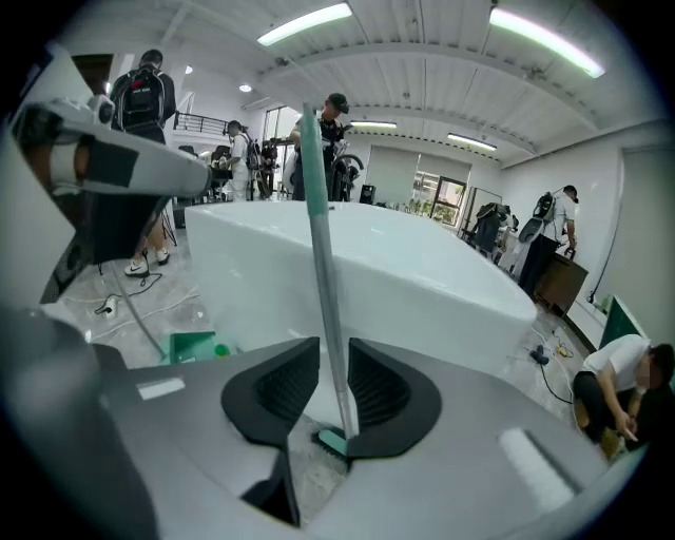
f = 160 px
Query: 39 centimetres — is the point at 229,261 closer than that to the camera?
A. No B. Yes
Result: B.
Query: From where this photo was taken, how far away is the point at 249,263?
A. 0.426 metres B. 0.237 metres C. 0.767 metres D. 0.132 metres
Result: B.
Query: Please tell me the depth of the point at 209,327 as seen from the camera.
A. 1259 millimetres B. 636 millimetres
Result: B.
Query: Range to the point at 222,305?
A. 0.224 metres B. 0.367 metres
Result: B.
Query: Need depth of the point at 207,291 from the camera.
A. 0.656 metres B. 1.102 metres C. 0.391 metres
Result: C.
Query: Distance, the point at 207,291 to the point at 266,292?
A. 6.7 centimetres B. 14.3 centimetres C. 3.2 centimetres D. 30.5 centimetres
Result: D.
